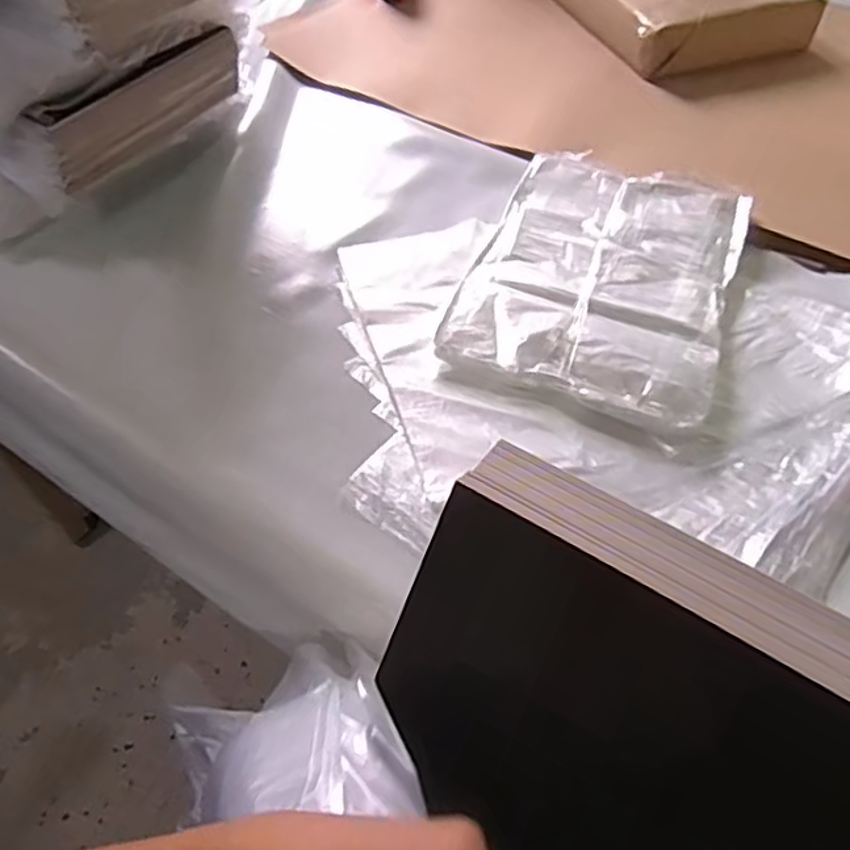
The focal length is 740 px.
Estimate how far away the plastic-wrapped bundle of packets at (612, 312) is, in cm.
69.4
